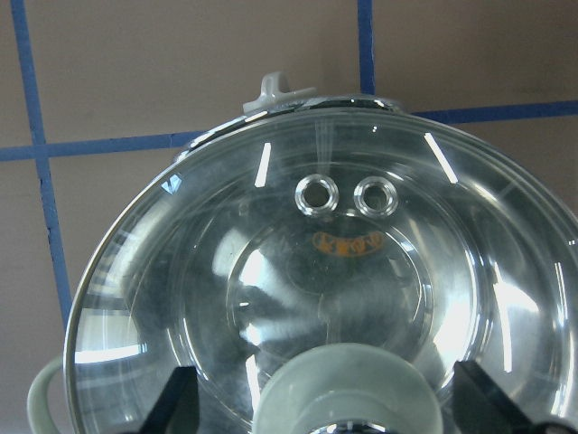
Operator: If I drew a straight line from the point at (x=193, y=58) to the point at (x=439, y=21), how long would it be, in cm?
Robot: Approximately 16.9 cm
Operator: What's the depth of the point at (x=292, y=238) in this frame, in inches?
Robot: Approximately 10.3 in
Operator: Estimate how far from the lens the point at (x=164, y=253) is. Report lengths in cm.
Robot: Approximately 20.2 cm
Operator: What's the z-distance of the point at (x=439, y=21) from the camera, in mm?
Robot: Approximately 280 mm
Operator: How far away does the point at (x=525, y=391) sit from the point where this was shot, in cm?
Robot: Approximately 21.0 cm
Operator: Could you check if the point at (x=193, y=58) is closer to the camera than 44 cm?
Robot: Yep
